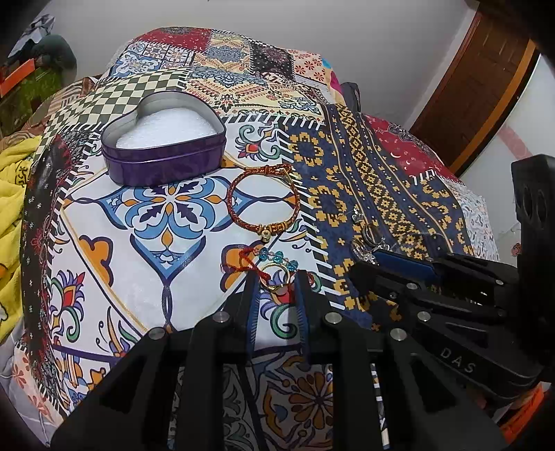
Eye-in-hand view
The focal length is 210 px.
- point (322, 70) depth estimate (centimetres): 60.2
- farther from lens, point (274, 377) or point (394, 235): point (394, 235)
- point (168, 112) distance from lens (centimetres): 15.9
